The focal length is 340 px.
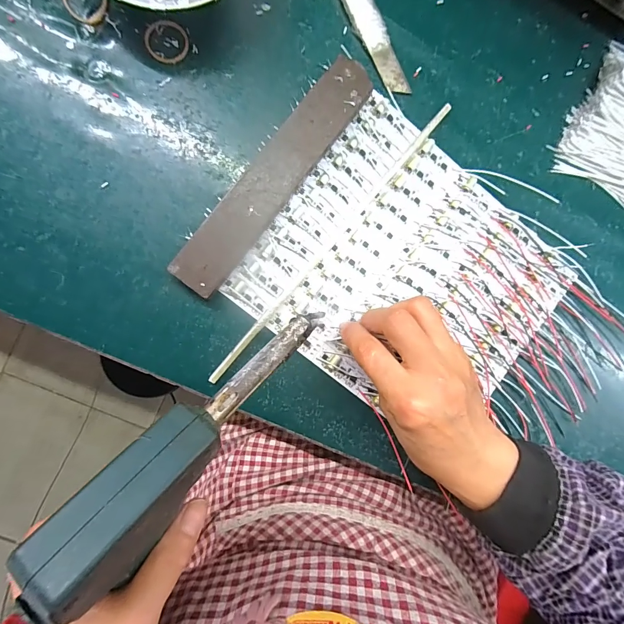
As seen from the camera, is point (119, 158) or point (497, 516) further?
point (119, 158)

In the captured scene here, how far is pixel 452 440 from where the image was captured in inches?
8.17

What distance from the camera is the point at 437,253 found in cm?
28.0

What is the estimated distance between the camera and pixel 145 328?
25.3 centimetres

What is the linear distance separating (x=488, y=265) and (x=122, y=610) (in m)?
0.317

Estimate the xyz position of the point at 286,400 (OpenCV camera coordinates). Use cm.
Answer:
(-1.9, 6.9, 26.8)

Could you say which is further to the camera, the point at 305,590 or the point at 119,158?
the point at 119,158

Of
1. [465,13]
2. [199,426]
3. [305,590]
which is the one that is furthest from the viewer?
[465,13]

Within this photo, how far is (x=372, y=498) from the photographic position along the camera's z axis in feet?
1.068

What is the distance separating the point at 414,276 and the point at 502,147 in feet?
0.442

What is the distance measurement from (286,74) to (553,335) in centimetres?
30.4

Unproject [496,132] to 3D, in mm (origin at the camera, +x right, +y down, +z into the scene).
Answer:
(154, -149, 287)

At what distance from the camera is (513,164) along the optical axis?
0.953ft

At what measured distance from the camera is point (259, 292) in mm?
261

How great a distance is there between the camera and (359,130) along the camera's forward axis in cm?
26.6

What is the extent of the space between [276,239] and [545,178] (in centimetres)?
23.7

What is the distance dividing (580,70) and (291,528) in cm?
46.8

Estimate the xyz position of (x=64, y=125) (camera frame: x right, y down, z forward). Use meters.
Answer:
(-0.172, -0.130, 0.239)

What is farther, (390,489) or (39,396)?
(39,396)

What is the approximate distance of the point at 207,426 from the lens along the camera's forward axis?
15.7 centimetres

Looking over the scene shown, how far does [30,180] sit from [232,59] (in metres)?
0.166

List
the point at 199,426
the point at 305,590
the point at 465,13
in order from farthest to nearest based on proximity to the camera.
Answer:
the point at 465,13
the point at 305,590
the point at 199,426

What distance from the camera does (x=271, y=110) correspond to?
0.845ft
